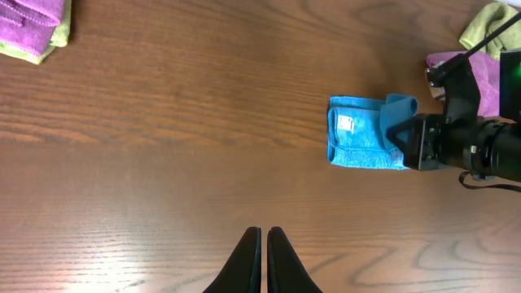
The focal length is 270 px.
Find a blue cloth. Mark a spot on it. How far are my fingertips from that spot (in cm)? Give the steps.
Where the fingertips would meet: pixel (259, 240), depth ≈ 9.5 cm
Blue cloth: pixel (361, 116), depth ≈ 44.2 cm
Forward = object depth - fingertip depth = 44.2 - 9.5 = 34.7 cm
Right of the fingertips ≈ 16.7 cm
Down from the fingertips ≈ -8.4 cm
Total distance = √(forward² + right² + down²) = √(34.7² + 16.7² + (-8.4)²) = 39.4 cm
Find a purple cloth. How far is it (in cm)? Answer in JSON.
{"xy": [485, 65], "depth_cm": 53.5}
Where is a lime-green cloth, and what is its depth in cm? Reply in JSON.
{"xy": [491, 19], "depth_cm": 54.4}
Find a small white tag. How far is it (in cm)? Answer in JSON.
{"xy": [346, 123], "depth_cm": 43.7}
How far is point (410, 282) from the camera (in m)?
0.480
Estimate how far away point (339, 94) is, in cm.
45.8
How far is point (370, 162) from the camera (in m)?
0.439
